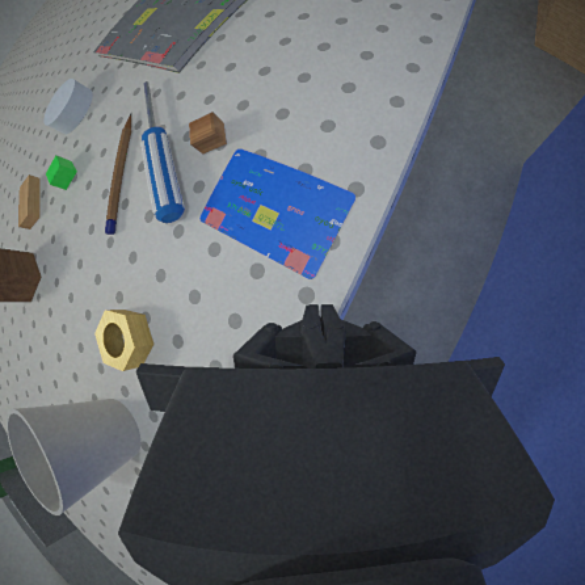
Which is farther from the spot the photo was taken from, the card @ (278, 211) or the pencil @ (117, 177)? Answer: the pencil
Tell me the distance from the camera to the nut @ (114, 340). Answer: 201 millimetres
Calculate the distance from the cube @ (207, 133) to the pencil @ (117, 177). Answer: 96 millimetres
how much further back is the block @ (12, 276) compared to the cube @ (207, 133) Answer: 46 millimetres
Compute the depth of pixel (127, 176) in camera coordinates. Answer: 215 millimetres
Can you see whether pixel (569, 173) or the screwdriver @ (160, 169) is farther from the camera? Answer: pixel (569, 173)
Quick check: how far is pixel (569, 173) from the card @ (278, 211)? Answer: 695 millimetres
